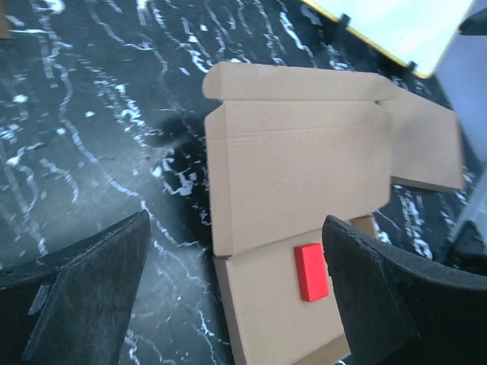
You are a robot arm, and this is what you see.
After spinning the image a half circle, would the cardboard near (427, 140) lie left or right of centre?
left
Assuming x increases rightward, does the cardboard near (427, 140) have a larger x-coordinate than the image's centre pixel?
yes
